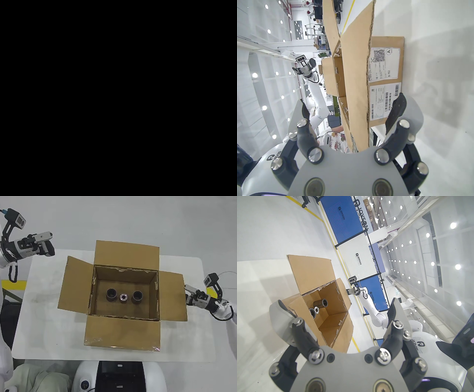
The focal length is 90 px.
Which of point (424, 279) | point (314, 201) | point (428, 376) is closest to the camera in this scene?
point (428, 376)

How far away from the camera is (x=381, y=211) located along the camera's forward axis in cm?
611.0

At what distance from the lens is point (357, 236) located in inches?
107.26

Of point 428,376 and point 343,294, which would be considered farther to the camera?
point 343,294

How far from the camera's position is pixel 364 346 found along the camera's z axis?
301.5 cm

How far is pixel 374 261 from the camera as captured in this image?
2921 mm

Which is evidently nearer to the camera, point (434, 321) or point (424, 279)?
point (434, 321)

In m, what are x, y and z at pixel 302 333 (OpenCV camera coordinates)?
(-0.040, 0.032, 0.073)

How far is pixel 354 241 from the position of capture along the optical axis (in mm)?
2795

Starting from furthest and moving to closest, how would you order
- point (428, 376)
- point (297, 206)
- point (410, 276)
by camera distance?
point (410, 276)
point (297, 206)
point (428, 376)

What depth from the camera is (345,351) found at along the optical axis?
0.423 m

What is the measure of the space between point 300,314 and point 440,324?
22.603 ft

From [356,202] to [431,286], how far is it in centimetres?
590.6

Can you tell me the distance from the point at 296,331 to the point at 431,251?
656.0 cm

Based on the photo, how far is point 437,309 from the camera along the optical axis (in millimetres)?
5005

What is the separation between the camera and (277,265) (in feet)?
1.255

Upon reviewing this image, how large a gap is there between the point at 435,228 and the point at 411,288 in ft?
13.347

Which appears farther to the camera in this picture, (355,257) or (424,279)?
(424,279)

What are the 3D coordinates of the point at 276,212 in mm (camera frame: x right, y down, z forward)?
(-1076, -1198, 1139)

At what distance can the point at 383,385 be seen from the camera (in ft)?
0.149

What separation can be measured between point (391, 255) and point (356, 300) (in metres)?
5.878

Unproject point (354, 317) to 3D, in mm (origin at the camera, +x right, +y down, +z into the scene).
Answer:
(152, 754, 3016)

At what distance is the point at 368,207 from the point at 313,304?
5882 mm
